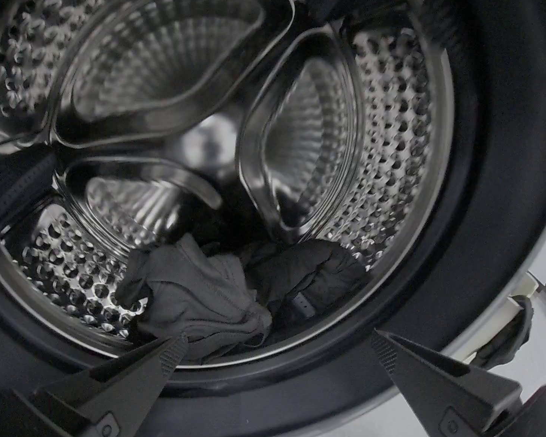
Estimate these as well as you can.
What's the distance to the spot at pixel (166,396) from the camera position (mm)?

110 mm.

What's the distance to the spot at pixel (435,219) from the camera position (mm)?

116 mm.

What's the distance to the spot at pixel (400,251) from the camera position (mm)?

148 mm.

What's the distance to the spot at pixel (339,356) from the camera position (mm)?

145 mm.

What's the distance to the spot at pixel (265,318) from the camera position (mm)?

200 mm.

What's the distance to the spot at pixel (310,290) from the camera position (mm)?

262 mm.

